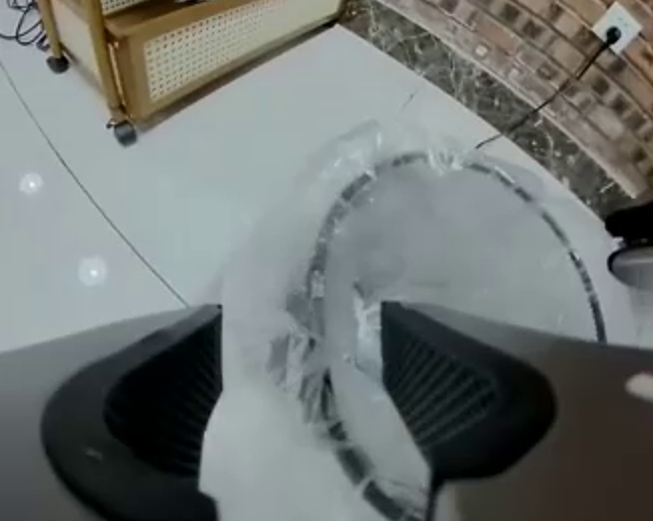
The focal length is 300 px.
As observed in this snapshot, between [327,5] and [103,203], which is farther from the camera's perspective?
[327,5]

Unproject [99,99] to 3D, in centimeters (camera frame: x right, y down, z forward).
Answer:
(-39.1, -25.1, 37.8)

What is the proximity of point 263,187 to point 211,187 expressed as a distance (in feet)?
0.258

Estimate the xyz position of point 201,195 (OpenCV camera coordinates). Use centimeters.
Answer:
(-17.8, -8.6, 40.2)

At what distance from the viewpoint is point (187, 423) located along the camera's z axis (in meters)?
0.080

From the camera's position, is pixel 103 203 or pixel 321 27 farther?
pixel 321 27

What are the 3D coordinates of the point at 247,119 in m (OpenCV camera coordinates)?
(-0.137, -0.240, 0.470)

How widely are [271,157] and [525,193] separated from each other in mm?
369

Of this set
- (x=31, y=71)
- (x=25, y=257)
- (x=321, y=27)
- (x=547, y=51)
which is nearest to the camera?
(x=25, y=257)

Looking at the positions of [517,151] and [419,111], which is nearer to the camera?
[419,111]

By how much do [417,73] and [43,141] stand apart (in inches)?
34.08

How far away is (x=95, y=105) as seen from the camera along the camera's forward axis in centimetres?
37.3

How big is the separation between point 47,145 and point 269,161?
0.363 metres

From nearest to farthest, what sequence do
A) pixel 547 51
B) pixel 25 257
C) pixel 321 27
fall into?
pixel 25 257
pixel 547 51
pixel 321 27

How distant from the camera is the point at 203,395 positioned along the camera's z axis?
90 millimetres

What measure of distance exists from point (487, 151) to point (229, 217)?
2.040 ft

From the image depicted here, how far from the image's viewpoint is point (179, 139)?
414mm

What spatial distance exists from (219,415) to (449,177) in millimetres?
345

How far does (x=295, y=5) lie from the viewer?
44.1 cm

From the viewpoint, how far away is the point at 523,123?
2.201 ft

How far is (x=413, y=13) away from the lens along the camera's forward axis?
1.910ft

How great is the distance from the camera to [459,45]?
0.599m

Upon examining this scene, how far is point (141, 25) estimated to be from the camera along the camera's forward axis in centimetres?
23.9
